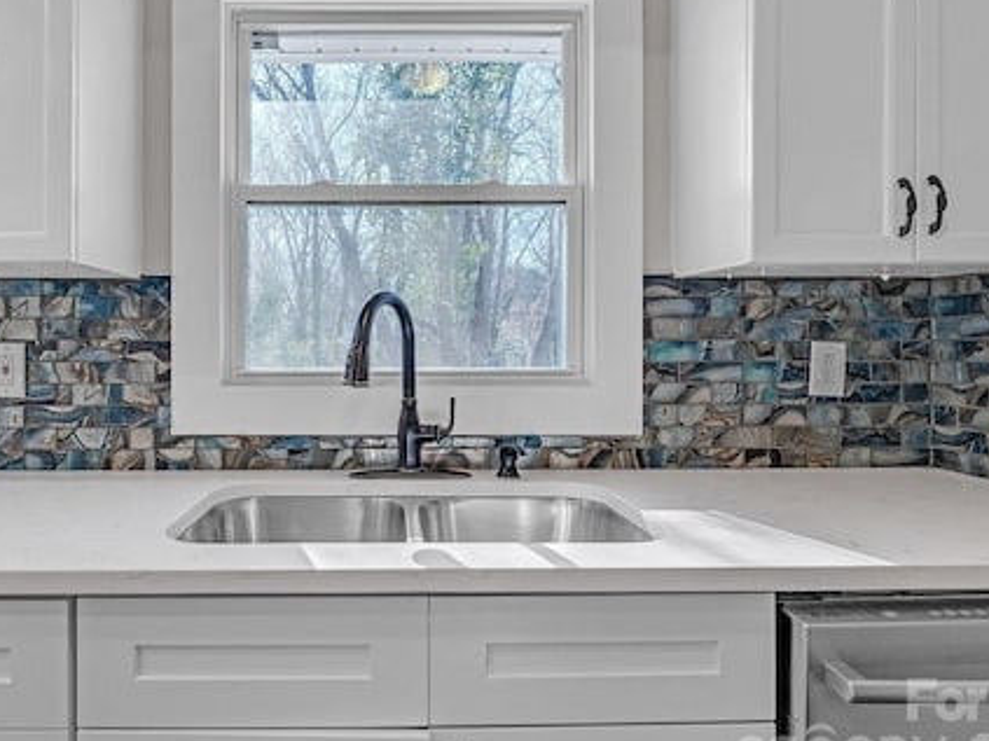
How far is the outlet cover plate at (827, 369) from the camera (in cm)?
207.0
